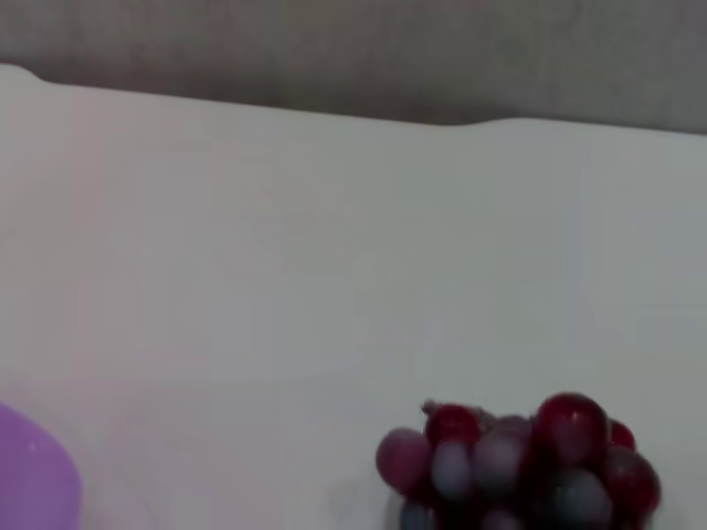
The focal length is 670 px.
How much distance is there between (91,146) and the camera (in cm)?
45.3

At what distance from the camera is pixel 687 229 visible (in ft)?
1.225

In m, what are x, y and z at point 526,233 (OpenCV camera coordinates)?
(0.092, -0.018, 0.372)

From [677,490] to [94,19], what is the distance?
504mm

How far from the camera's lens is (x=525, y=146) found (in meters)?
0.442

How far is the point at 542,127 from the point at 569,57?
0.047 metres

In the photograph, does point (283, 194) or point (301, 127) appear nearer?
point (283, 194)

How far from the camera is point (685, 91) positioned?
0.435 metres

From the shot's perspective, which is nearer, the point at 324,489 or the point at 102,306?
the point at 324,489

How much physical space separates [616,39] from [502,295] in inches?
8.13

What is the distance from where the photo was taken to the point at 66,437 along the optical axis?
0.265 metres

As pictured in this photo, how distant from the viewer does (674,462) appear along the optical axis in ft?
0.839

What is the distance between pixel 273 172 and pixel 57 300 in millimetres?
153

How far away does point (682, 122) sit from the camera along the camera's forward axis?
448 millimetres

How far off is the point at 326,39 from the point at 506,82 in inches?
5.16

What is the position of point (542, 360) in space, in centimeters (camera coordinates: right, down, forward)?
(8.1, 4.2, 29.8)

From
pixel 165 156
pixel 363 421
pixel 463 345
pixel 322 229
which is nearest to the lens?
pixel 363 421

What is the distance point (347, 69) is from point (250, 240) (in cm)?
18.5

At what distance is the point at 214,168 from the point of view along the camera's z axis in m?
0.429

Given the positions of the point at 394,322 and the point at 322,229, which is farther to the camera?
the point at 322,229

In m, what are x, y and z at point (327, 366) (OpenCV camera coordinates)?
(-0.015, 0.044, 0.295)

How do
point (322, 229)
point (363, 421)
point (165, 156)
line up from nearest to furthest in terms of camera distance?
point (363, 421)
point (322, 229)
point (165, 156)

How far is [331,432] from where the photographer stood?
266mm
